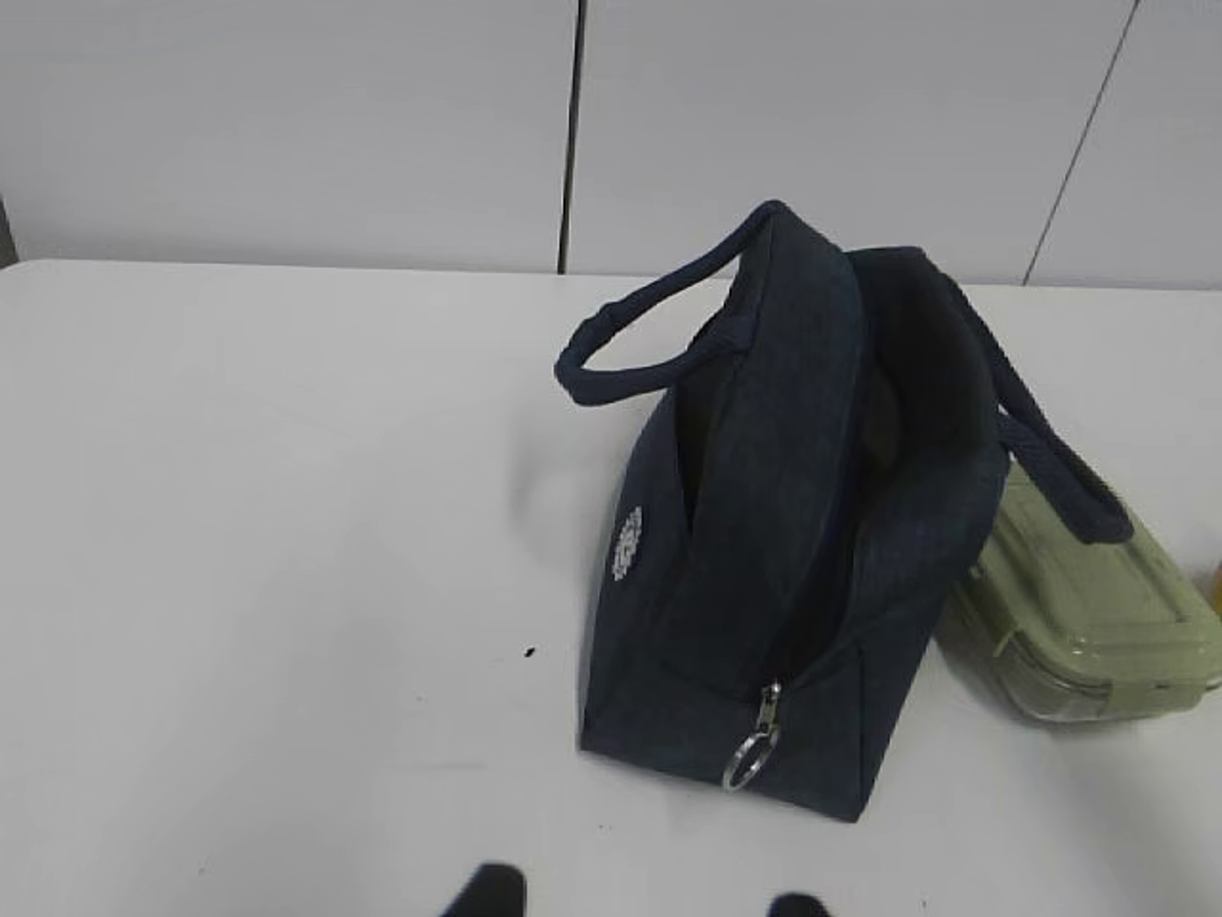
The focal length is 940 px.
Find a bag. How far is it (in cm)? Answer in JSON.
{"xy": [821, 463], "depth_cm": 32.4}
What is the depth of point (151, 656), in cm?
43.8
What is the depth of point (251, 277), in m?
0.696
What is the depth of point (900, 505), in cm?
31.7
